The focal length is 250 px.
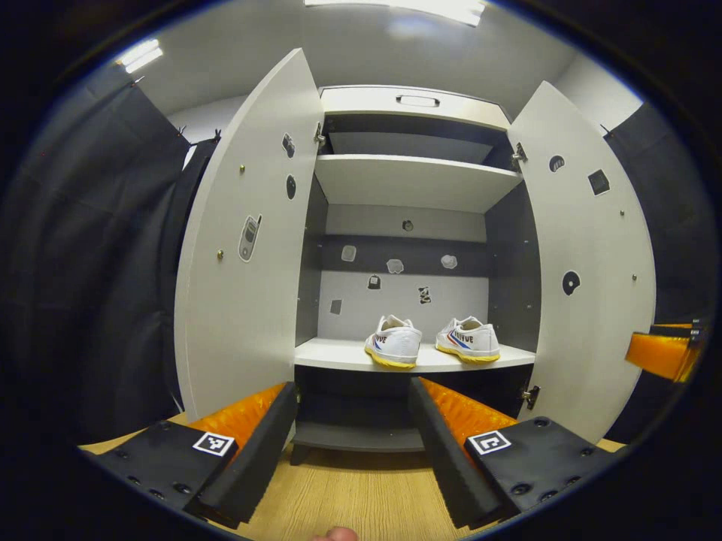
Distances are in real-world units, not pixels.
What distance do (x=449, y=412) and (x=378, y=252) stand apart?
61.9 cm

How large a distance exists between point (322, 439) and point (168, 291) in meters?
0.85

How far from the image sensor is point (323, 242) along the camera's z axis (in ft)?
2.31

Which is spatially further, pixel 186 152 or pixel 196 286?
pixel 186 152

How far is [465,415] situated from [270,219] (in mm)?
298

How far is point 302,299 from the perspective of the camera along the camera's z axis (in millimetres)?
513

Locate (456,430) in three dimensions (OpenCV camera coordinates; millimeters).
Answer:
(44, 81, 79)

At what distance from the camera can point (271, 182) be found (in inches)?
10.61

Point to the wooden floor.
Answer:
(353,496)

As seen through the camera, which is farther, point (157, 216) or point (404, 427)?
point (157, 216)

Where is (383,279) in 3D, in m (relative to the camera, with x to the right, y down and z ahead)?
(0.066, 0.031, 0.691)

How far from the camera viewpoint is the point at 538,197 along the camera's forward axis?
371 millimetres

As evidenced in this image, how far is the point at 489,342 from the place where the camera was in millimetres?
335

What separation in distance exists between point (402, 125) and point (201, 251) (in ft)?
1.99

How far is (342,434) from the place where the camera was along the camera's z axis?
0.38m

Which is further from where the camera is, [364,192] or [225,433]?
[364,192]

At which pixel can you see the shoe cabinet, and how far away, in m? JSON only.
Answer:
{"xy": [414, 102], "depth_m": 0.479}

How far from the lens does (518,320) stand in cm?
47.1

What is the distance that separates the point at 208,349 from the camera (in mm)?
159
